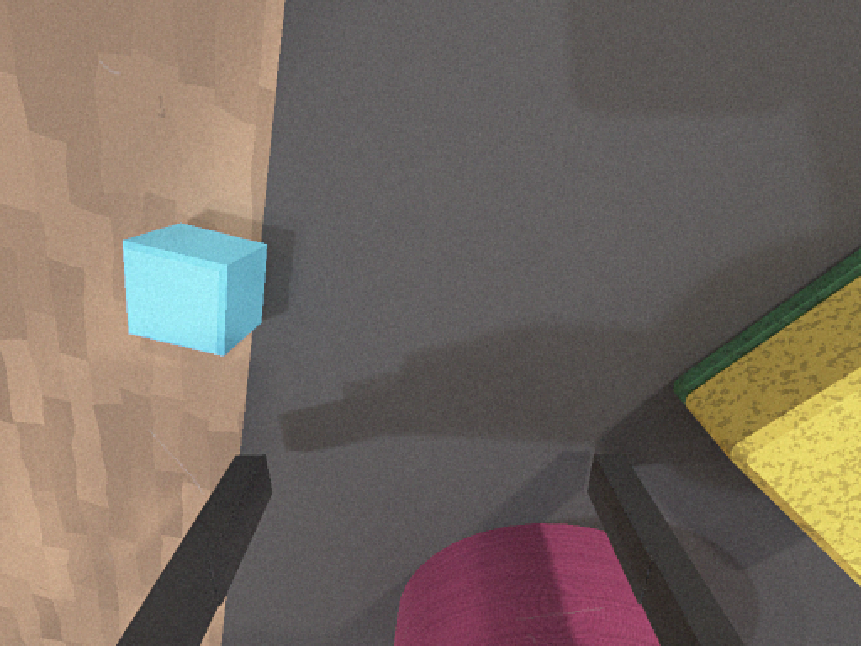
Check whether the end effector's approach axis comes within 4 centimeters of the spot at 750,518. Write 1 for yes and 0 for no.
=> 0
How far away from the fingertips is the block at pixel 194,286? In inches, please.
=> 2.9 inches.
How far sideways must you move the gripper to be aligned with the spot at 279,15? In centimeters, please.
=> Left by 3.1 centimeters.
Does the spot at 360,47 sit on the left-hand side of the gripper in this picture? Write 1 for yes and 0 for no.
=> 1
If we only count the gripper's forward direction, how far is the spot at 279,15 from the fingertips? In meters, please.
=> 0.013 meters.
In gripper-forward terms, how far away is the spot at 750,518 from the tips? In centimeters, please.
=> 0.5 centimeters.
